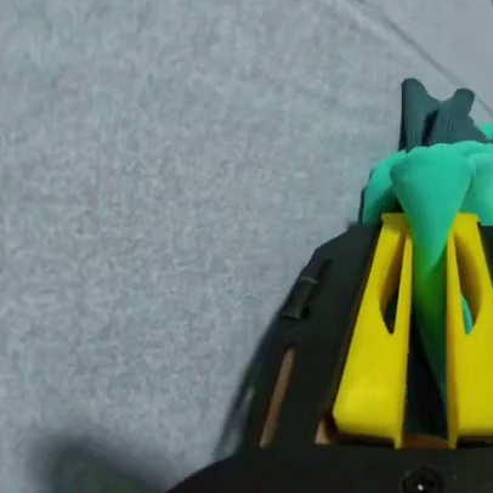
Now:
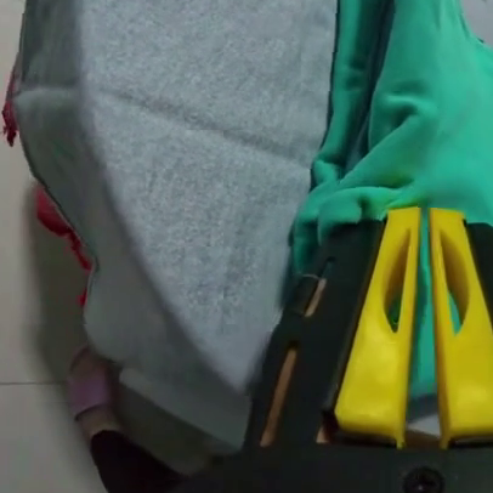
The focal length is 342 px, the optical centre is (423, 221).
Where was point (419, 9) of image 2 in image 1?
out of view
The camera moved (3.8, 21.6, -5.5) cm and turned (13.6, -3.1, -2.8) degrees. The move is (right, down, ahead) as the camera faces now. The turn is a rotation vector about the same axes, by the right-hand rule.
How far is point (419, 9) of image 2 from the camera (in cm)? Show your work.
In image 1: out of view, so can't triangulate
Depth by eye ≈ 16.0 cm
